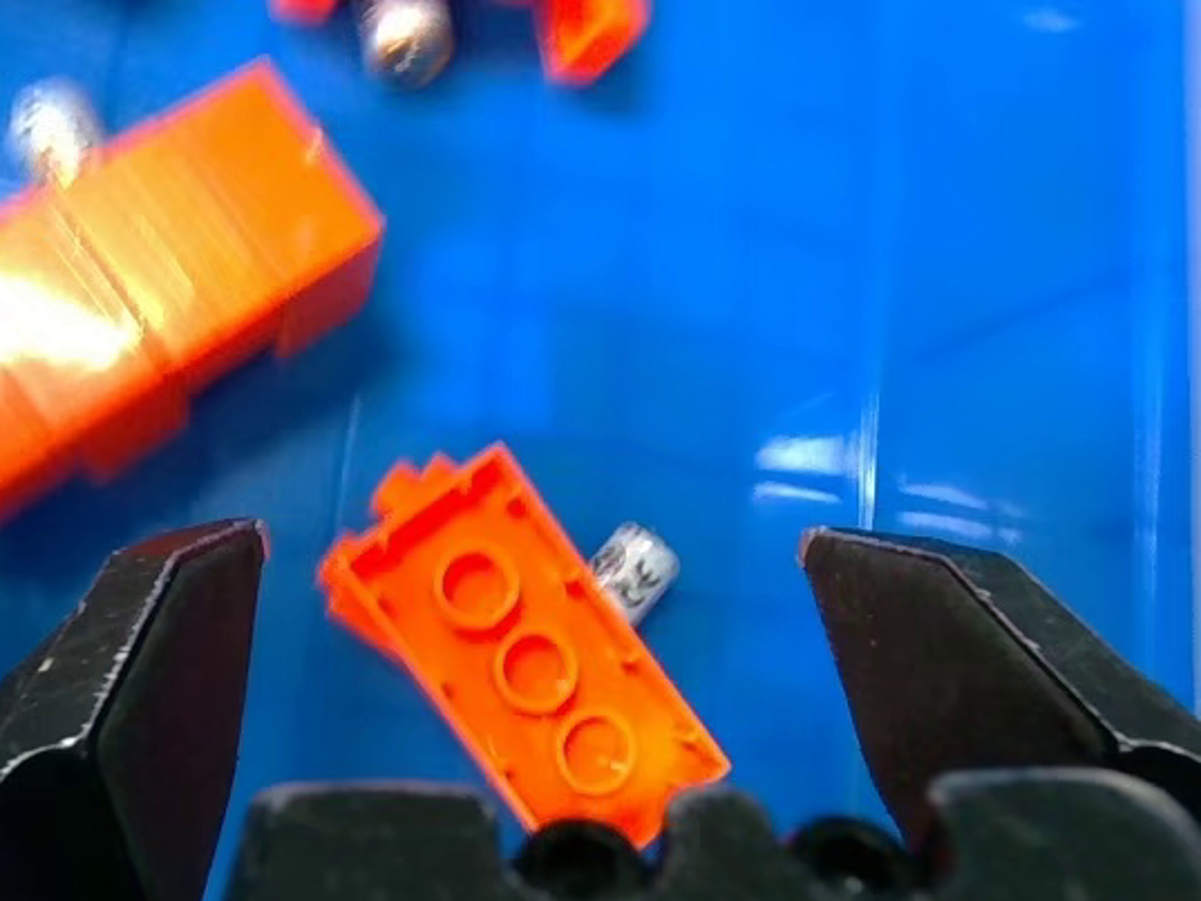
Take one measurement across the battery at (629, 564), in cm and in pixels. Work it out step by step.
True size ≈ 1.3 cm
Endpoints: (606, 541), (661, 596)
Apparent size = sqrt((661 - 606)^2 + (596 - 541)^2) = 78 px
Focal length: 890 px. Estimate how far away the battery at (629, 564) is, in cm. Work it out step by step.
Distance = focal length * true size / apparent size = 890 * 1.3 / 78 = 14.8 cm
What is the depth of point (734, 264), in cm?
16.7
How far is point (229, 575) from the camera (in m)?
0.089
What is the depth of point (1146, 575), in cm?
11.7
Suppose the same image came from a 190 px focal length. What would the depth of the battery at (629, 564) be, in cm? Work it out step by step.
Distance = focal length * true size / apparent size = 190 * 1.3 / 78 = 3.2 cm
